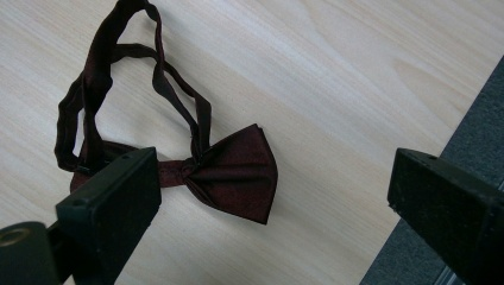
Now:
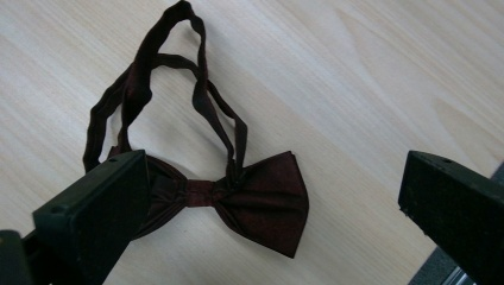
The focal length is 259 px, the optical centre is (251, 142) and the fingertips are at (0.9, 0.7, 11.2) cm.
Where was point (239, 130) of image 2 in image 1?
[199, 106]
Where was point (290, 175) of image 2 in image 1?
[257, 146]
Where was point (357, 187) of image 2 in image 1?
[326, 152]
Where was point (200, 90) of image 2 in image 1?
[158, 72]
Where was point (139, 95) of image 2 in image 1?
[98, 82]
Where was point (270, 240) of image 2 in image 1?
[242, 209]
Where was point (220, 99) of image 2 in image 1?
[182, 82]
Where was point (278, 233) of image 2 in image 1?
[249, 202]
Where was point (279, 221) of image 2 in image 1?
[250, 191]
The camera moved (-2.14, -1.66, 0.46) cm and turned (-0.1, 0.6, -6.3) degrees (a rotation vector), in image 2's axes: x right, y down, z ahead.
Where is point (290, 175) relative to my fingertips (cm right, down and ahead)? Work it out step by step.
In image 1: (257, 146)
Lens distortion: small
With the camera's turn undone = (257, 146) rotated by (0.1, -0.6, 6.3) degrees = (254, 146)
Shift in x = 254 - 290 = -36 px
Pixels from centre = 254 - 251 = 3 px
Depth = (focal length · move right - pixels from centre · move ahead) / shift = (259 · (-2.14) - 3 · 0.46) / (-36) = (-554.26 - 1.38) / (-36) = -555.64 / (-36) = 15.4 cm
Right of the camera = (x - centre x) · depth / focal length = (290 - 251) · 15.4 / 259 = 2.3 cm
Down from the camera = (y - centre y) · depth / focal length = (175 - 142) · 15.4 / 259 = 2.0 cm
Offset = (right, down, depth) - fingertips = (2.3, 2.0, 15.4) - (0.9, 0.7, 11.2) = (1.4, 1.3, 4.2) cm
Between the fingers? no
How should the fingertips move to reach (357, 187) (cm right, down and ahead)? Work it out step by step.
In image 1: (326, 152)
Lens distortion: small
With the camera's turn undone = (326, 152) rotated by (0.1, -0.6, 6.3) degrees = (322, 160)
Shift in x = 322 - 357 = -35 px
Pixels from centre = 322 - 251 = 71 px
Depth = (focal length · move right - pixels from centre · move ahead) / shift = (259 · (-2.14) - 71 · 0.46) / (-35) = (-554.26 - 32.66) / (-35) = -586.92 / (-35) = 16.8 cm
Right of the camera = (x - centre x) · depth / focal length = (357 - 251) · 16.8 / 259 = 6.9 cm
Down from the camera = (y - centre y) · depth / focal length = (187 - 142) · 16.8 / 259 = 2.9 cm
Offset = (right, down, depth) - fingertips = (6.9, 2.9, 16.8) - (0.9, 0.7, 11.2) = (6.0, 2.2, 5.6) cm
Between the fingers? no
